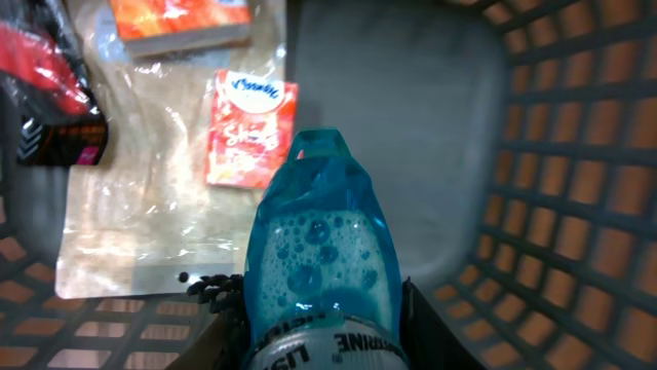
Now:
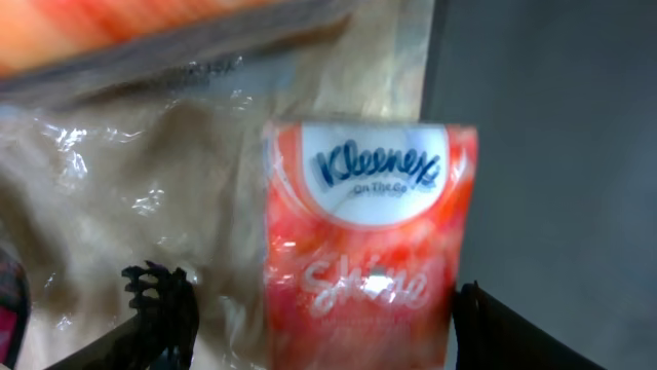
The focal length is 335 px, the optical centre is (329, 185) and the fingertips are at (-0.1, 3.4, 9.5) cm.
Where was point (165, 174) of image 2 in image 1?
[173, 92]
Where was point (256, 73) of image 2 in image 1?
[213, 57]
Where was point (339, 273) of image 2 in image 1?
[238, 131]
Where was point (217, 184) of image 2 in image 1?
[193, 101]
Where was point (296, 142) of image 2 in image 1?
[225, 76]
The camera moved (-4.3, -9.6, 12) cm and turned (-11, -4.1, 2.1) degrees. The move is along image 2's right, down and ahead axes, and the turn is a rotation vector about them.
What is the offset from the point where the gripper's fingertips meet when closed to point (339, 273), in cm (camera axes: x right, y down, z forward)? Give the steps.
Same point in image 1: (238, 131)
Lens distortion: small
Corrected for the turn = (238, 131) rotated by (11, 4.1, -2.1) degrees = (256, 67)
Parallax in y = 67 − 273 = -206 px
Pixels from centre = 67 − 185 = -118 px
Depth = (focal length × move down − pixels from centre × move ahead) ÷ parallax = (335 × (-9.6) − (-118) × 12) ÷ (-206) = (-3216 − (-1416)) ÷ (-206) = -1800 ÷ (-206) = 8.7 cm
Right of the camera = (x − centre x) × depth ÷ focal length = (339 − 329) × 8.7 ÷ 335 = 0.3 cm
Down from the camera = (y − centre y) × depth ÷ focal length = (273 − 185) × 8.7 ÷ 335 = 2.3 cm
From the fingertips = (right, down, depth) − fingertips = (0.3, 2.3, 8.7) − (-0.1, 3.4, 9.5) = (0.4, -1.1, -0.8) cm
If I closed now, would that point be between the fingertips? maybe
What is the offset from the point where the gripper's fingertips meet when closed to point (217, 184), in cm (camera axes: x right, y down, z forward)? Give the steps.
Same point in image 1: (193, 101)
Lens distortion: small
Corrected for the turn = (193, 101) rotated by (11, 4.1, -2.1) degrees = (208, 37)
Parallax in y = 37 − 184 = -147 px
Pixels from centre = 37 − 185 = -148 px
Depth = (focal length × move down − pixels from centre × move ahead) ÷ parallax = (335 × (-9.6) − (-148) × 12) ÷ (-147) = (-3216 − (-1776)) ÷ (-147) = -1440 ÷ (-147) = 9.8 cm
Right of the camera = (x − centre x) × depth ÷ focal length = (217 − 329) × 9.8 ÷ 335 = -3.3 cm
Down from the camera = (y − centre y) × depth ÷ focal length = (184 − 185) × 9.8 ÷ 335 = 0.0 cm
From the fingertips = (right, down, depth) − fingertips = (-3.3, 0.0, 9.8) − (-0.1, 3.4, 9.5) = (-3.2, -3.4, 0.3) cm
If I closed now, would that point be between the fingertips? no
